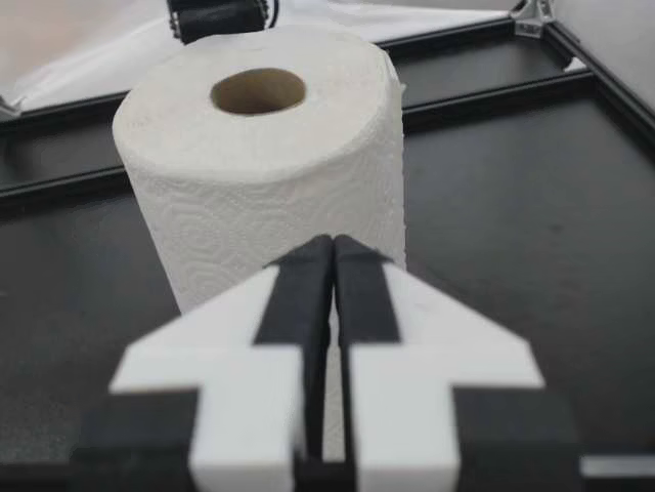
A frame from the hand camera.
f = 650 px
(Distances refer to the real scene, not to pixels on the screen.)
pixel (x=608, y=287) to pixel (x=53, y=103) dist:
76.4 centimetres
distance camera to pixel (x=407, y=120):
80.0 centimetres
pixel (x=608, y=287) compared to pixel (x=432, y=97), nearer:
pixel (x=608, y=287)
lens-to-pixel (x=25, y=204) distance:
74.8 centimetres
d(pixel (x=407, y=120), pixel (x=25, y=204)):
46.2 centimetres
distance from camera to pixel (x=53, y=103):
92.3 centimetres
